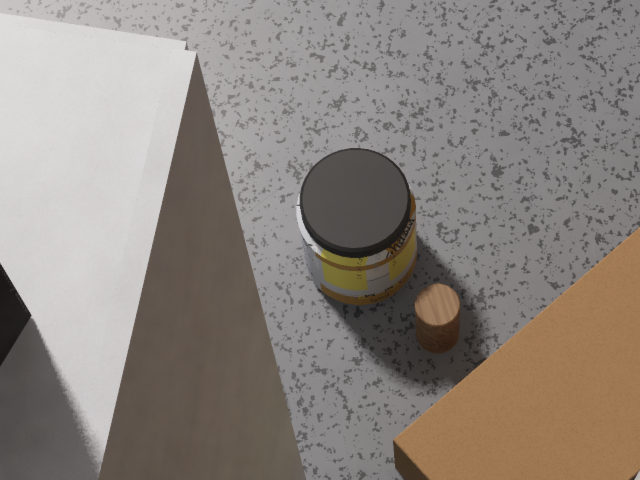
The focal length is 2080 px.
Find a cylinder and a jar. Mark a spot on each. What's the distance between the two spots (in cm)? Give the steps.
Cylinder: pixel (437, 318), depth ≈ 129.4 cm
Jar: pixel (357, 226), depth ≈ 127.2 cm
Offset across the image ≈ 7.6 cm
Depth offset = 129.4 - 127.2 = 2.2 cm
Total distance = √(offset across the image² + depth offset²) = √(7.6² + 2.2²) = 7.9 cm
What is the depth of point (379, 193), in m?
1.278
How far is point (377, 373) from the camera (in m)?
1.346
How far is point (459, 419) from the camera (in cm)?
125.8
